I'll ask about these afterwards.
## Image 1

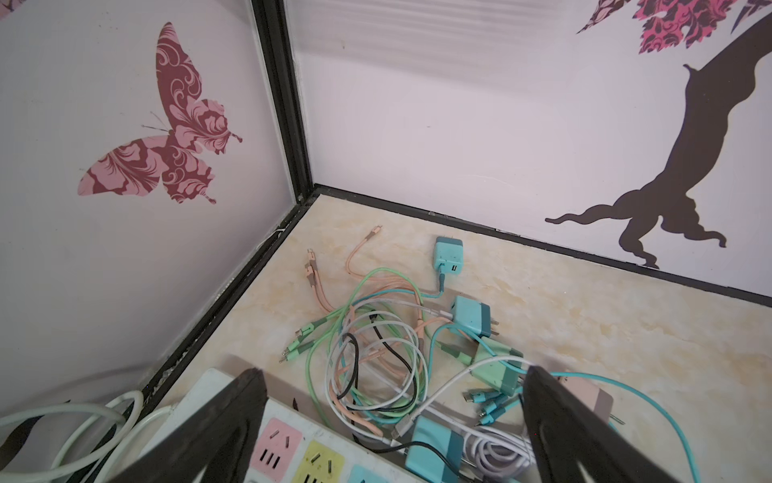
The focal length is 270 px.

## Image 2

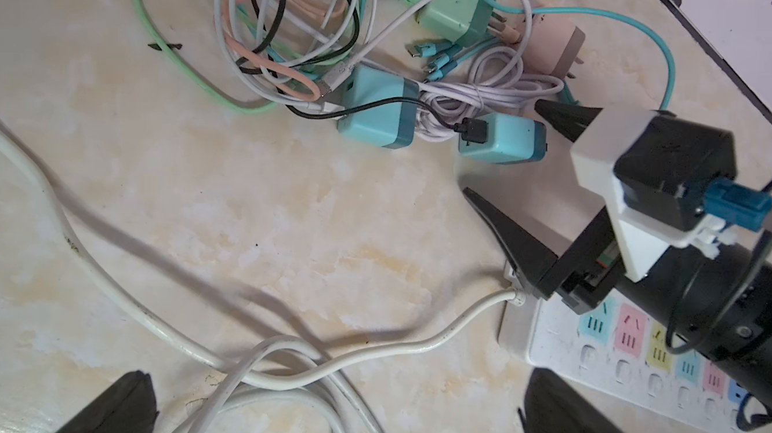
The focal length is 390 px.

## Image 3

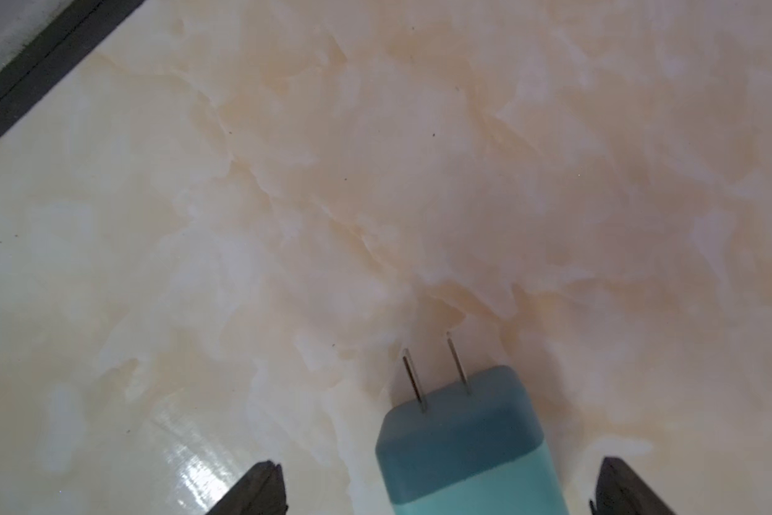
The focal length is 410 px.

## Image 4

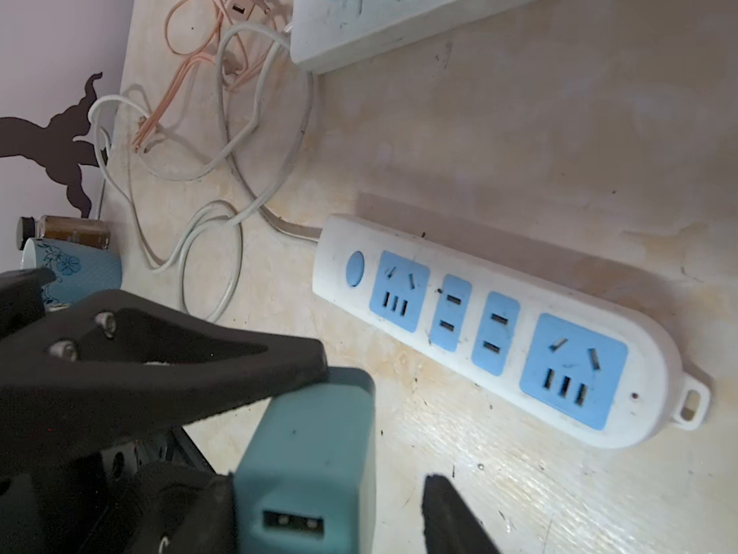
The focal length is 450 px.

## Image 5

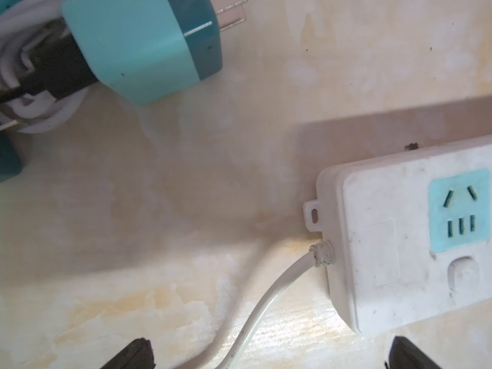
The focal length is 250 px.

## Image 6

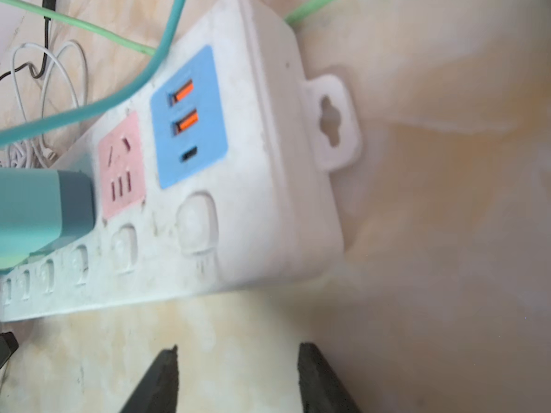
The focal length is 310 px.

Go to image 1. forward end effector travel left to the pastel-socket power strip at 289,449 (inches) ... 3
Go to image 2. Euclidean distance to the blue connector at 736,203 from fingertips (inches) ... 7
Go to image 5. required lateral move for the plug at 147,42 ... left
